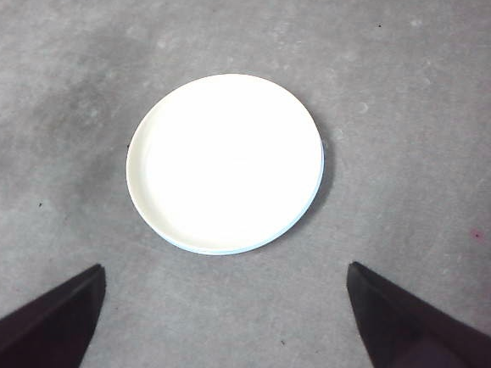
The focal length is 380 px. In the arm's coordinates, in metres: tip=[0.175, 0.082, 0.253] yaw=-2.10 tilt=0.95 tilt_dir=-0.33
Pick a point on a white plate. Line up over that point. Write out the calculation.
White plate: pixel (225, 163)
Spot straight below the gripper: (300, 365)
Offset right in the image ~ -0.060 m
Offset up in the image ~ 0.199 m
Image right, in the arm's axes = (cos(yaw), sin(yaw)) = (cos(-2.10), sin(-2.10)) = (-0.505, -0.863)
Image up, in the arm's axes = (-sin(yaw), cos(yaw)) = (0.863, -0.505)
Move = offset right * image right + offset up * image up = -0.060 * (-0.505, -0.863) + 0.199 * (0.863, -0.505) = (0.202, -0.049) m
Target = tip + move = (0.175, 0.082) + (0.202, -0.049) = (0.377, 0.033) m
Length of the move = sqrt(0.202**2 + (-0.049)**2) = 0.208 m
Already lined up (within 0.02 m)? 0.208 >= 0.02, so no
